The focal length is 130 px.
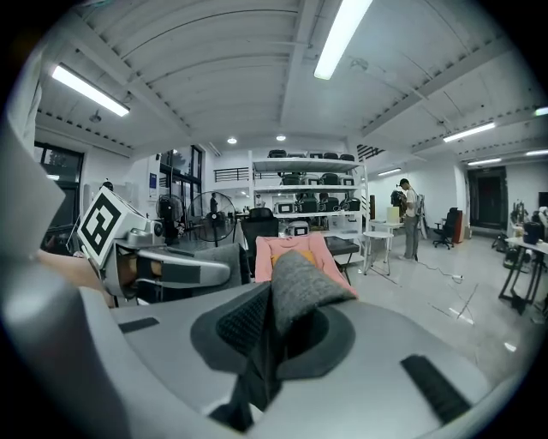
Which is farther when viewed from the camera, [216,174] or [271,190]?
[216,174]

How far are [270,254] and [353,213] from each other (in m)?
1.670

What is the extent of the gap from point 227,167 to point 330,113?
6.757 m

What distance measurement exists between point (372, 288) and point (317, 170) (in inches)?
89.99

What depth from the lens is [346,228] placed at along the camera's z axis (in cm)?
228.5

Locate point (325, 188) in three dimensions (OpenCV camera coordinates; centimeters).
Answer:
(77.8, -48.4, 195.4)

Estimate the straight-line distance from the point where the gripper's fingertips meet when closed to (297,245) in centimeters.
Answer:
111.9

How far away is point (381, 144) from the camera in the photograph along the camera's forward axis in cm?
257.7

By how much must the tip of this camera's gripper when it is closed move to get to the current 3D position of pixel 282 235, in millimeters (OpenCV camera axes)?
(118, 250, 2214)

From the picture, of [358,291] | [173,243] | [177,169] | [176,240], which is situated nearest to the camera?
[358,291]

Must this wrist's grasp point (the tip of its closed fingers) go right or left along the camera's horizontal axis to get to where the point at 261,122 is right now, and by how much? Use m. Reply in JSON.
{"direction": "left", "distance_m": 0.305}

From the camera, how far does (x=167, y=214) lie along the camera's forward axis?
137.21 inches

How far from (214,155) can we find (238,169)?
75.30 inches

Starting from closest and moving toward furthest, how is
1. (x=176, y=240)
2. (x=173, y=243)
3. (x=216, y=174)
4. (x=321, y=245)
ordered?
1. (x=321, y=245)
2. (x=173, y=243)
3. (x=176, y=240)
4. (x=216, y=174)

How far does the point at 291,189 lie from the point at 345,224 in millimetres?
1207

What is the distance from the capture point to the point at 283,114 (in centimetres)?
186.7

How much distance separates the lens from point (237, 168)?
7.347 m

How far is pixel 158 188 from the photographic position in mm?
3322

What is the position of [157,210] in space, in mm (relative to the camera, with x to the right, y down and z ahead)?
(-3789, -258, 3219)

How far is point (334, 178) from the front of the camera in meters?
2.144

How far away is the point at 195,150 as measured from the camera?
20.085 feet

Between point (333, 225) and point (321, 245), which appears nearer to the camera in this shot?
point (321, 245)

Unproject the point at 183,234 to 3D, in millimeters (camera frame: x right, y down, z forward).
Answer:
(-3615, 615, 4359)

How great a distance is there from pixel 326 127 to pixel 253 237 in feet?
8.890

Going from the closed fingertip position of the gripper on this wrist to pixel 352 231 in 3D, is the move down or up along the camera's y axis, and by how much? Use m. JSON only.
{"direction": "down", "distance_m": 0.204}

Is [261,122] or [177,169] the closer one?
[261,122]

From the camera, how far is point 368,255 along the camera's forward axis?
2603 mm
